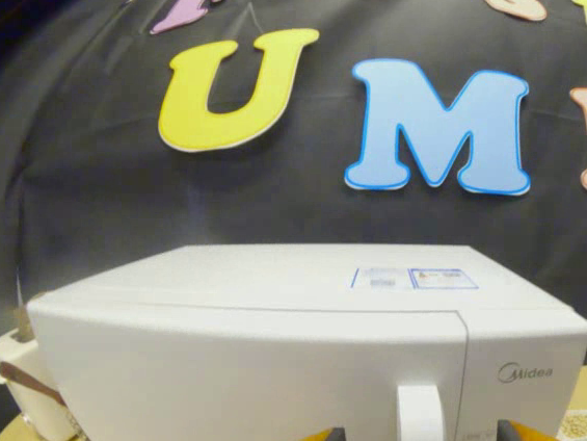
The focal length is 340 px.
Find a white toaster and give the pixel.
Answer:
(28,391)

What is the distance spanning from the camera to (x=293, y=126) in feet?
2.009

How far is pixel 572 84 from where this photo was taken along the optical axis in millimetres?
473

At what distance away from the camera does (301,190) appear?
606 millimetres

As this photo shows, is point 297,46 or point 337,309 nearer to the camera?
point 337,309

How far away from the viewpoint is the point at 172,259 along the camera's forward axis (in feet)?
1.233

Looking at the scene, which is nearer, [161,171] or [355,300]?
[355,300]

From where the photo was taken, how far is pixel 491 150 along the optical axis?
0.529 m

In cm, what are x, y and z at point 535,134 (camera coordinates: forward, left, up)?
(50.4, -43.9, 21.9)

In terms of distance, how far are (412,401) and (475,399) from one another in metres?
0.037

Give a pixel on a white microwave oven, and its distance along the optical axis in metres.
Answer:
(255, 370), 0.157 metres

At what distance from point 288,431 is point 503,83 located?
0.702m

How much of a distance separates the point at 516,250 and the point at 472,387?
0.513 metres

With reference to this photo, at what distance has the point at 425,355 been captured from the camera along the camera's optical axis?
132mm

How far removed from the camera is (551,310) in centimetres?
12.8

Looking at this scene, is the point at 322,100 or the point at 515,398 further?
the point at 322,100

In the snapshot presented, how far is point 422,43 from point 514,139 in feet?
0.958

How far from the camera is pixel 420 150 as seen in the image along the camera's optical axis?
563 mm

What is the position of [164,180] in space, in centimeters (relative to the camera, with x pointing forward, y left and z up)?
(62.7, 26.3, 9.8)
